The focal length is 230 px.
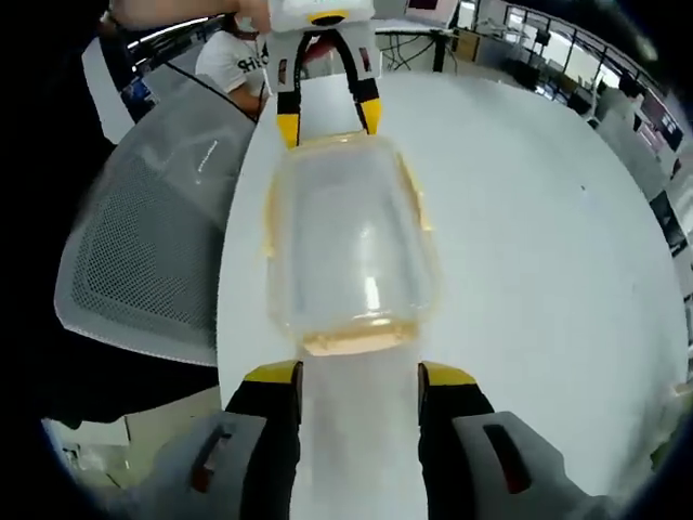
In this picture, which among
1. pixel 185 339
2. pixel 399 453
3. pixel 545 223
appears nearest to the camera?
pixel 399 453

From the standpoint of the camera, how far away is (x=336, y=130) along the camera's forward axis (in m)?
0.321

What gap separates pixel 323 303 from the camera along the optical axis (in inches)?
7.64

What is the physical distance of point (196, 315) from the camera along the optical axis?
0.667ft

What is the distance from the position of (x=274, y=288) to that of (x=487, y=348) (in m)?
0.208

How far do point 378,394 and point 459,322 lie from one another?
9.4 cm

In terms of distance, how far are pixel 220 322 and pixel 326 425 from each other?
14.4 centimetres

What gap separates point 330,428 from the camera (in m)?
0.154

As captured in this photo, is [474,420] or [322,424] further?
[322,424]

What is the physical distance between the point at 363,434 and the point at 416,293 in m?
0.133

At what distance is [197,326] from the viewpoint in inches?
7.70

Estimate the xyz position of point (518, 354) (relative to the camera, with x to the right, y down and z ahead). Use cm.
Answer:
(15.2, 8.5, 16.3)

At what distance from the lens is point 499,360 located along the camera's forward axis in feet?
0.537

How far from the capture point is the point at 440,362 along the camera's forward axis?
171 mm

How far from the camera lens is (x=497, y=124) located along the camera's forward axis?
1.073 ft

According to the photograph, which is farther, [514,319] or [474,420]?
[514,319]

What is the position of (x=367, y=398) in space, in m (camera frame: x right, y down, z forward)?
(0.010, 0.109, 0.164)
